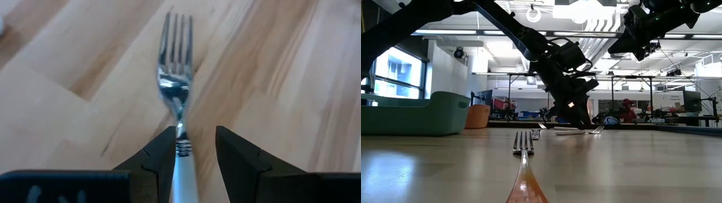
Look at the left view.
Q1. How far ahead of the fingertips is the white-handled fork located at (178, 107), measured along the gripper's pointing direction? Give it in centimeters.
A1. 1.1 cm

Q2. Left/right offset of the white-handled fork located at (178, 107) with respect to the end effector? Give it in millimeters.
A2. 12 mm left

